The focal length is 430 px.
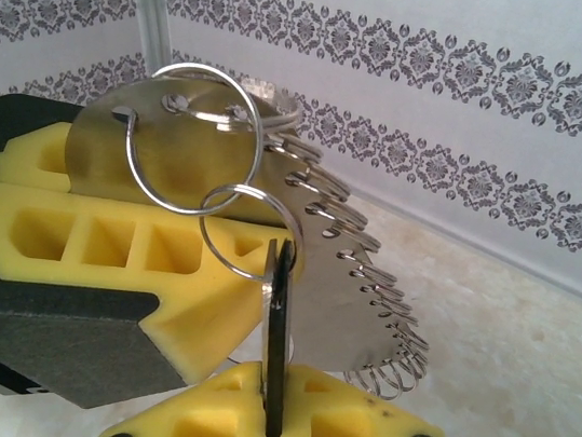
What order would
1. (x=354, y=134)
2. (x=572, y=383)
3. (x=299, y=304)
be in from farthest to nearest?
(x=354, y=134), (x=572, y=383), (x=299, y=304)

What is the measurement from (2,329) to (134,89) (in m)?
0.05

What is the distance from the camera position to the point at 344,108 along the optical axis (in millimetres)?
638

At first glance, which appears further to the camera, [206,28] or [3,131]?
[206,28]

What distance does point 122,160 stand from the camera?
7.8cm

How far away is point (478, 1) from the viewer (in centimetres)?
46.9

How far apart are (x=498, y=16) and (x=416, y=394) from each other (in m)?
0.40

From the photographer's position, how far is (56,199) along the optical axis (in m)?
0.08

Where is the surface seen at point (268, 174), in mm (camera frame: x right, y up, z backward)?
(-4, 9, -83)

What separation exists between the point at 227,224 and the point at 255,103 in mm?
25

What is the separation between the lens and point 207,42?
75.2 centimetres

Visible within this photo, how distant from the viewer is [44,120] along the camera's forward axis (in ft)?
0.29

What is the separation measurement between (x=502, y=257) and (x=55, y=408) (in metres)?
0.55

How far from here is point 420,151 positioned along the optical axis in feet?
1.94

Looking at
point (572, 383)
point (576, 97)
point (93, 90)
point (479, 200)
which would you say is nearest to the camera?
point (572, 383)

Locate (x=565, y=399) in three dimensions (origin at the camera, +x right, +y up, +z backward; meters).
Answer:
(0.261, -0.173, -0.409)

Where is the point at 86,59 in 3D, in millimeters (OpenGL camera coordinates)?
(-360, 280, -735)

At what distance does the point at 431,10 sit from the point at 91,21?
553 millimetres

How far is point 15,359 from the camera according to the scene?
77 millimetres

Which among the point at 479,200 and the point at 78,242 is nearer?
the point at 78,242

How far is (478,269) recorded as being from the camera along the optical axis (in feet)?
1.78

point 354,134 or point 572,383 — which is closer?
point 572,383

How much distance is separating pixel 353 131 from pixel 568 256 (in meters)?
0.33
